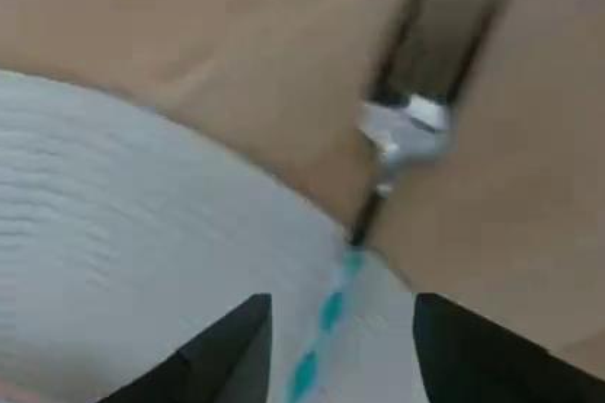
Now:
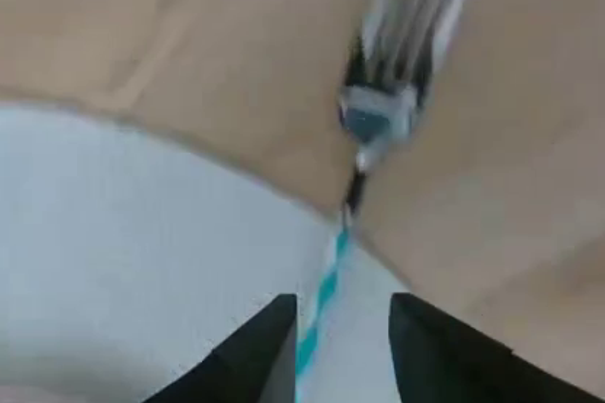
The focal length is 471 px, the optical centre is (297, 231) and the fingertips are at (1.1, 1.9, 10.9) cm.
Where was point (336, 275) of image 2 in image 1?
[341, 297]
